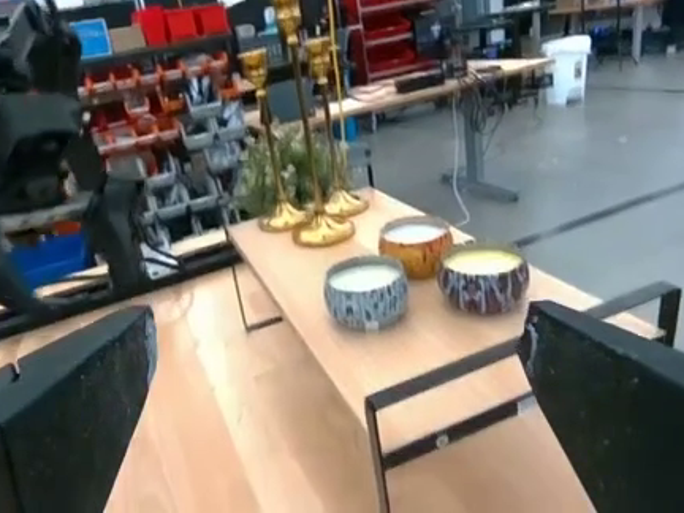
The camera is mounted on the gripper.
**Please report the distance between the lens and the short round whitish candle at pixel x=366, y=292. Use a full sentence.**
The short round whitish candle at pixel x=366, y=292 is at a depth of 35.6 cm.

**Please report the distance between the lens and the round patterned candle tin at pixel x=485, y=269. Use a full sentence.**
The round patterned candle tin at pixel x=485, y=269 is at a depth of 35.2 cm.

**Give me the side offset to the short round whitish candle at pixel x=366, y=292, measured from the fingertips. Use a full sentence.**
The lateral move that lines the hand up with the short round whitish candle at pixel x=366, y=292 is 4.4 cm right.

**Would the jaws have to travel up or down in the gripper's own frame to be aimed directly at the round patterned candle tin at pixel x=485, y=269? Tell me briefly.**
Shift down.

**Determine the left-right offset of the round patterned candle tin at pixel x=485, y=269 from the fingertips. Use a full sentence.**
The lateral offset of the round patterned candle tin at pixel x=485, y=269 from the gripper fingertips is 12.5 cm right.

